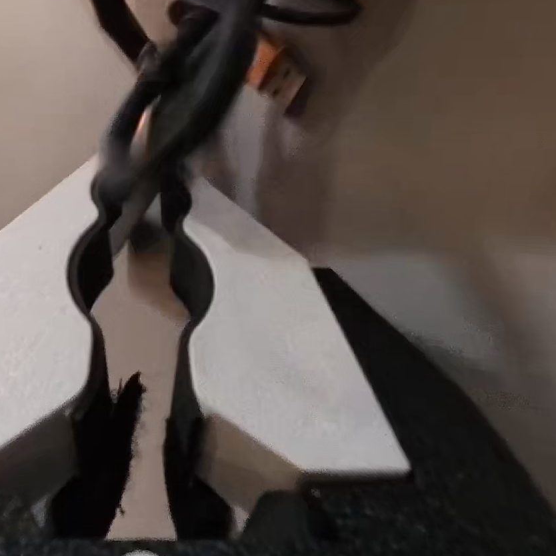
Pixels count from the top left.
> Given the spot at (104, 470) and the spot at (91, 207), return the one closer to the camera.
spot at (91, 207)
> which is deeper the spot at (69, 394) or the orange plug at pixel (279, 71)
orange plug at pixel (279, 71)
> Quick check: how far is the spot at (104, 470) from the orange plug at pixel (279, 71), in meters? Number only.
0.142
> From where the camera is, is the spot at (394, 377) the more distant one compared to the spot at (46, 11)? (yes/no)
No
> What's the range from the camera to the spot at (118, 312), in meters? Number only.
0.193
